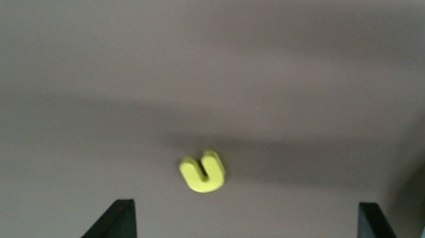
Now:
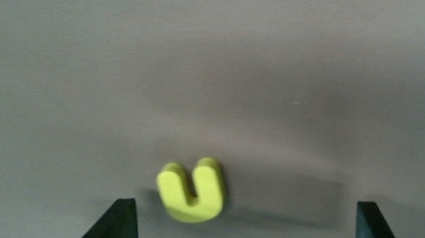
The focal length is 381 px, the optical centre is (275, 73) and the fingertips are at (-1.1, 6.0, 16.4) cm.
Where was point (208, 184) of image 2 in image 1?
[213, 167]
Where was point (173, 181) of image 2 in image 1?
[189, 168]
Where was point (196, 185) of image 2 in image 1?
[205, 168]
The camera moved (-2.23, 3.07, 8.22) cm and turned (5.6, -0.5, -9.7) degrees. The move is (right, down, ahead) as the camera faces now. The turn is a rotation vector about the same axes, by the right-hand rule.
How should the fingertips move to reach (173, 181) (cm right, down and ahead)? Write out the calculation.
Match in image 1: (189, 168)
Lens distortion: small, but there's too little parallax to triangulate reliably
Estimated depth ≈ 14.9 cm
Right of the camera = (x - centre x) × depth / focal length = (173 - 275) × 14.9 / 381 = -4.0 cm
Down from the camera = (y - centre y) × depth / focal length = (181 - 73) × 14.9 / 381 = 4.2 cm
From the fingertips = (right, down, depth) - fingertips = (-4.0, 4.2, 14.9) - (-1.1, 6.0, 16.4) = (-2.9, -1.8, -1.5) cm
Would the fingertips close on that exact spot? no
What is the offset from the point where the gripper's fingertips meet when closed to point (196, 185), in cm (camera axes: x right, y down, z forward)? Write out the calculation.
Match in image 1: (205, 168)
Lens distortion: small, but there's too little parallax to triangulate reliably
Estimated depth ≈ 15.0 cm
Right of the camera = (x - centre x) × depth / focal length = (196 - 275) × 15.0 / 381 = -3.1 cm
Down from the camera = (y - centre y) × depth / focal length = (185 - 73) × 15.0 / 381 = 4.4 cm
From the fingertips = (right, down, depth) - fingertips = (-3.1, 4.4, 15.0) - (-1.1, 6.0, 16.4) = (-2.0, -1.6, -1.4) cm
Would the fingertips close on that exact spot? maybe
